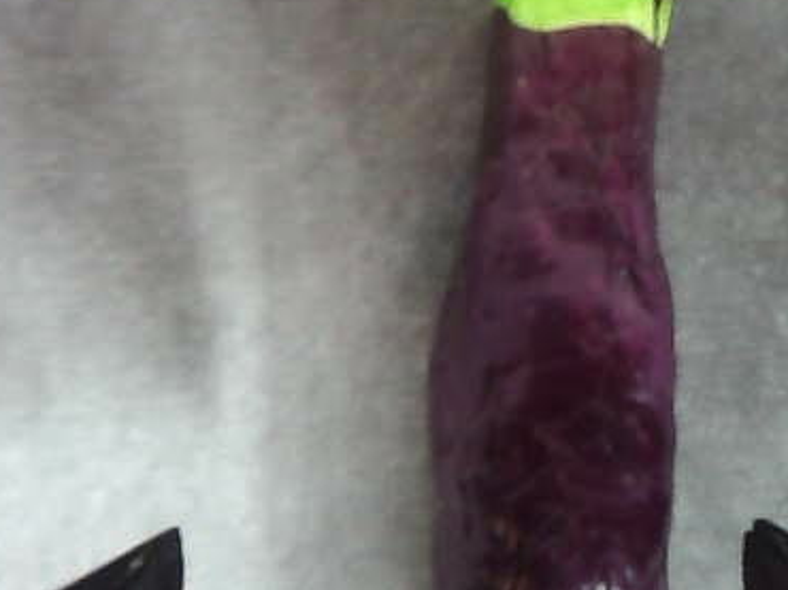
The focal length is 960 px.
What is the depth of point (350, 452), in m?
0.164
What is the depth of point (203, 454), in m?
0.162
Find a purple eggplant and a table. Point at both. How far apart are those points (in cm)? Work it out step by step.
Purple eggplant: pixel (561, 488), depth ≈ 12.2 cm
Table: pixel (88, 275), depth ≈ 15.2 cm
Difference across the image ≈ 7.7 cm
Depth difference = 15.2 - 12.2 = 3.0 cm
Distance = √(difference across the image² + depth difference²) = √(7.7² + 3.0²) = 8.3 cm
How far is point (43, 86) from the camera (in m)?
0.143
